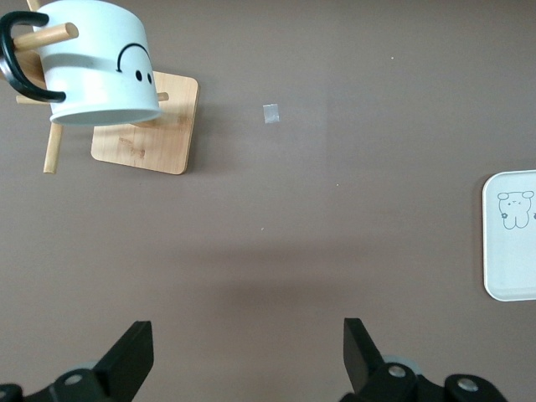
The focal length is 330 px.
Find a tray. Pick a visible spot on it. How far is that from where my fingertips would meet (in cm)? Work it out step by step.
Where the fingertips would meet: pixel (250, 327), depth ≈ 16.4 cm
Tray: pixel (508, 194), depth ≈ 53.7 cm
Forward = object depth − fingertip depth = 53.7 − 16.4 = 37.3 cm
Right of the fingertips ≈ 40.8 cm
Down from the fingertips ≈ -7.9 cm
Distance = √(forward² + right² + down²) = √(37.3² + 40.8² + (-7.9)²) = 55.8 cm
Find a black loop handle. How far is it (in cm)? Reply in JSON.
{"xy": [39, 92], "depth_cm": 25.0}
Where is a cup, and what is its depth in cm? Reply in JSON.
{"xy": [99, 79], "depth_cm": 26.7}
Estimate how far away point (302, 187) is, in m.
0.545
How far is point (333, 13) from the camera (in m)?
0.523
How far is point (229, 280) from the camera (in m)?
0.560
